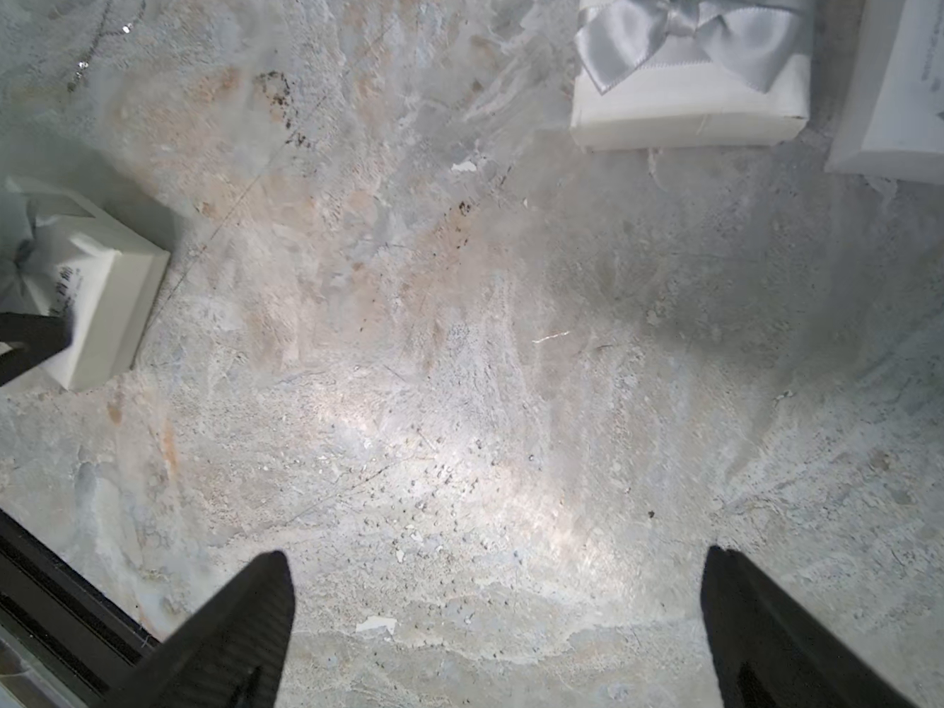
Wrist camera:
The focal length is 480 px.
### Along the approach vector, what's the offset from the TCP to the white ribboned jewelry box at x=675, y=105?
about 10.3 centimetres

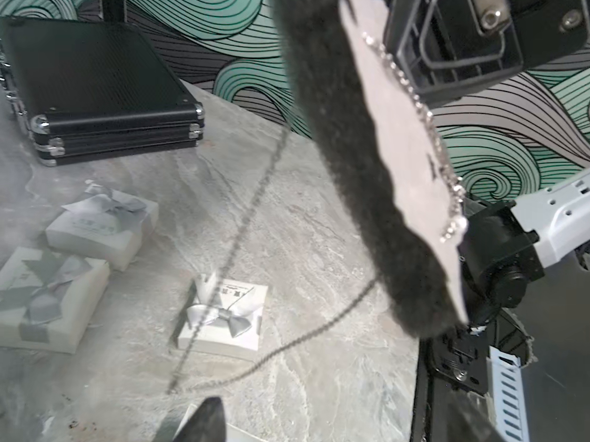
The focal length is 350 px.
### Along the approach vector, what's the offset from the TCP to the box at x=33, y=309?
about 15.3 centimetres

